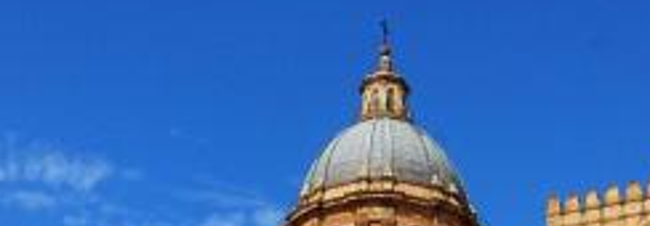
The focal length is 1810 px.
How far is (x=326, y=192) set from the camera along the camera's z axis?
77.9 m

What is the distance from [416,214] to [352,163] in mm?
3659

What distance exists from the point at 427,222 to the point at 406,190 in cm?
168

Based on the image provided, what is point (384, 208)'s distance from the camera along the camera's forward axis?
250 ft

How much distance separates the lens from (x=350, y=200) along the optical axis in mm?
76553

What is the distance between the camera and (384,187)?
76.4 meters

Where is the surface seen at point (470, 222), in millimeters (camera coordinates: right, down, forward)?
(6384, 4802, 79444)

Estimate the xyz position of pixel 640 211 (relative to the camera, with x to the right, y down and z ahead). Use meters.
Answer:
(11.13, 3.47, 63.56)

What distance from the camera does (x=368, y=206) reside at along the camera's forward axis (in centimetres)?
7621

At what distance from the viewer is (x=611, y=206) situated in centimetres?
6437

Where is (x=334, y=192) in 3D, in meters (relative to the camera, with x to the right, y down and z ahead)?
(0.40, 3.42, 77.52)

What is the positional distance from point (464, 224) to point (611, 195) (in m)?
15.3

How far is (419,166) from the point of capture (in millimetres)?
78634

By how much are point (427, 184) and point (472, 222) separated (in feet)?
10.5

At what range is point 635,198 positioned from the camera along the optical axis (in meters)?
63.8

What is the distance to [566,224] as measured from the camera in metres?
65.0

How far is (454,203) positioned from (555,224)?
13.4 meters
